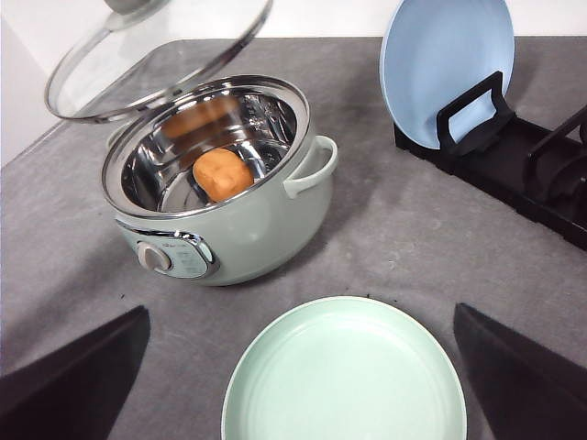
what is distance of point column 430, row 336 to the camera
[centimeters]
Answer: I'd say 36.3 cm.
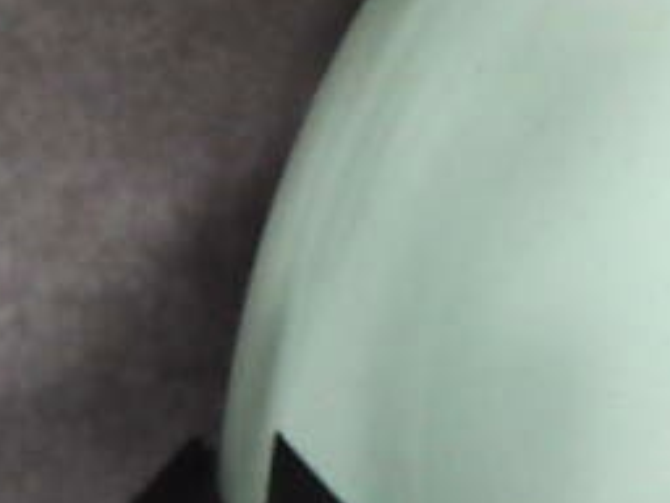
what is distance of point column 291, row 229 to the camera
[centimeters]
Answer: I'd say 11.7 cm.
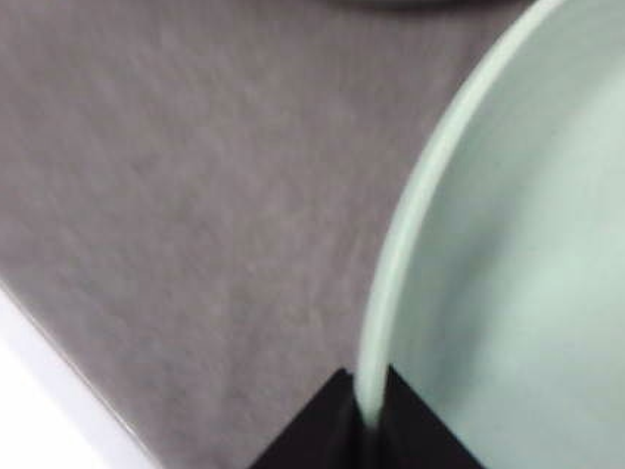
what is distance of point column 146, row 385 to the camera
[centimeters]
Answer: I'd say 30.7 cm.
